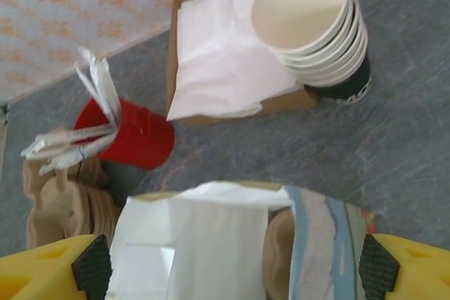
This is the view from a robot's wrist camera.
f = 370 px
On which side of the gripper's jaws does the brown box @ (300,99) appear in the photo, left or right? Answer: Right.
Horizontal direction for moving the red cup @ (145,139) to the brown box @ (300,99)? (left/right) Answer: Right.
